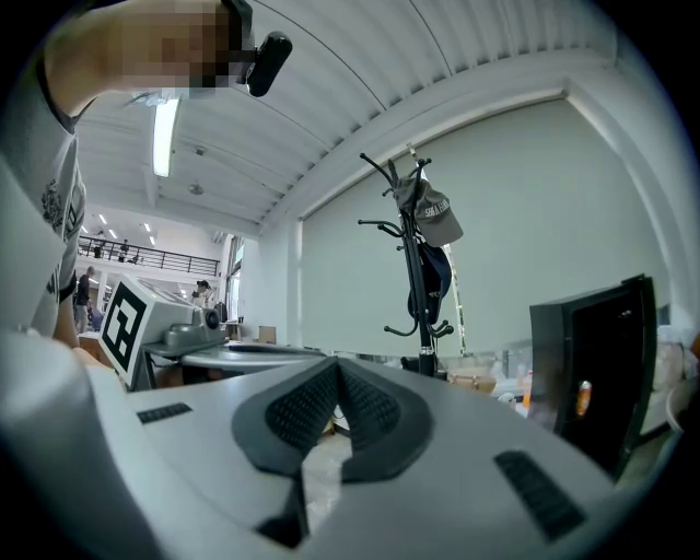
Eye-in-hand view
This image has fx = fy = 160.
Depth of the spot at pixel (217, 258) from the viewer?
362.7 cm
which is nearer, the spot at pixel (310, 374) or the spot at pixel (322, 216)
The spot at pixel (310, 374)
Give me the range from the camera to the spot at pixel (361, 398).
8.0 cm
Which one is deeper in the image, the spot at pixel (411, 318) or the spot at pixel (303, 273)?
The spot at pixel (303, 273)
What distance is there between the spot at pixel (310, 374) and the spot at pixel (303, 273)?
210.2 cm
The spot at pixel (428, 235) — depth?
48.5 cm
